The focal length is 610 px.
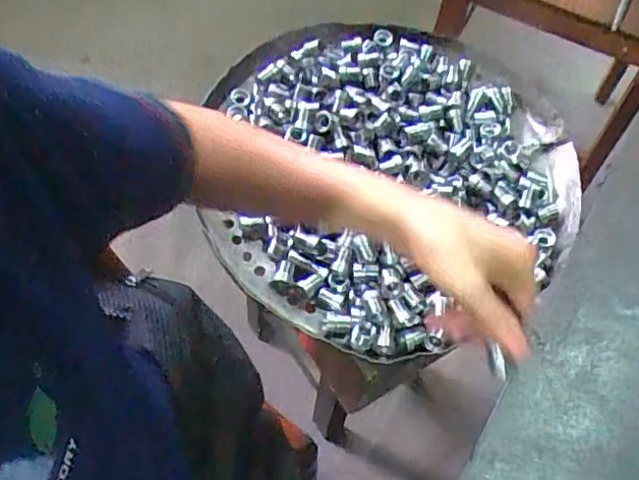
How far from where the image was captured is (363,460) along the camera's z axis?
100.6 centimetres

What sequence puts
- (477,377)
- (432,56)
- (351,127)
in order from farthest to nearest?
1. (477,377)
2. (432,56)
3. (351,127)

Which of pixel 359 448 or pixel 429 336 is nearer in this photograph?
pixel 429 336

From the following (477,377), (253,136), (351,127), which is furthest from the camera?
(477,377)

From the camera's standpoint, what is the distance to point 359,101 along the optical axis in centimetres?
61.2

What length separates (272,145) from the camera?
1.358ft

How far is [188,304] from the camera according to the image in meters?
0.530

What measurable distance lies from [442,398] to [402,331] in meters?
0.512

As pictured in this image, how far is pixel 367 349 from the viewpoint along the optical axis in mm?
529

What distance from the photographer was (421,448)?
981mm

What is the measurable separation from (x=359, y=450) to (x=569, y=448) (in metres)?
0.598

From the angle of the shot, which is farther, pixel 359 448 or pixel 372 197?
pixel 359 448

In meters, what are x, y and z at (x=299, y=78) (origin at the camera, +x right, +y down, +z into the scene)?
(-0.021, -0.170, 0.641)

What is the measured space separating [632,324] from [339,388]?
29.9 centimetres

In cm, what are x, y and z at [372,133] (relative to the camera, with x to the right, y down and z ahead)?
(5.3, -10.5, 60.0)

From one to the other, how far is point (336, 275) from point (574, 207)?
25.7 cm

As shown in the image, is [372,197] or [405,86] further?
[405,86]

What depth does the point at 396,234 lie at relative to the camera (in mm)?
373

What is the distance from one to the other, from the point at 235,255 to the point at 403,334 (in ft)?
0.569

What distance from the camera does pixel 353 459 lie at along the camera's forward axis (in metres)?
1.011

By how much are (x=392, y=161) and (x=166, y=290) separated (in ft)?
0.787

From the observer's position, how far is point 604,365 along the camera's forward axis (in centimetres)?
49.1

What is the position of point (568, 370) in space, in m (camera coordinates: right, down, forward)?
(0.200, 0.105, 0.488)
